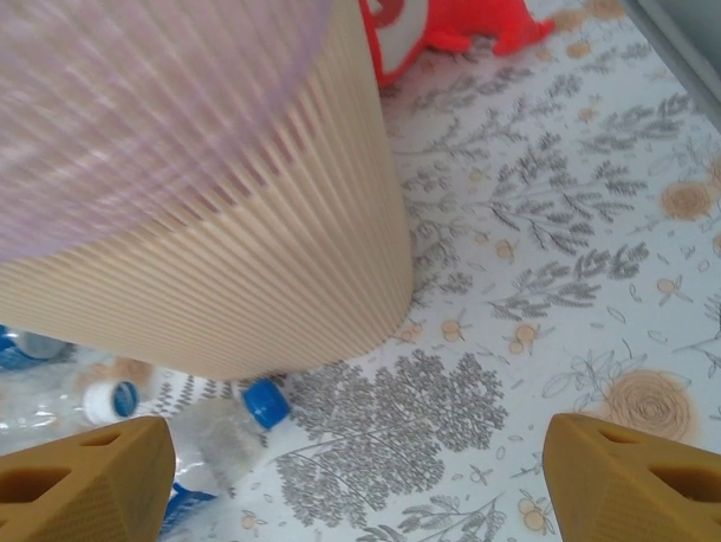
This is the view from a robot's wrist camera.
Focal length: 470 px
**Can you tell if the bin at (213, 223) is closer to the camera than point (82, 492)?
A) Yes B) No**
B

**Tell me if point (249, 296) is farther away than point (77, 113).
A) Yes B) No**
A

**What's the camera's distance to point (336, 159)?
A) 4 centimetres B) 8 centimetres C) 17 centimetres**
C

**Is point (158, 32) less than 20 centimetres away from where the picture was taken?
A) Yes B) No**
A

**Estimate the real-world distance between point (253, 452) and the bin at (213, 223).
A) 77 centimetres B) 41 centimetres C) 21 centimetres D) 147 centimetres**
C

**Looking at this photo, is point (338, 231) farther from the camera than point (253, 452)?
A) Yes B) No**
B

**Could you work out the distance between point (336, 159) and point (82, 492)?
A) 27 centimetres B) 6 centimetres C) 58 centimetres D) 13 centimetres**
D

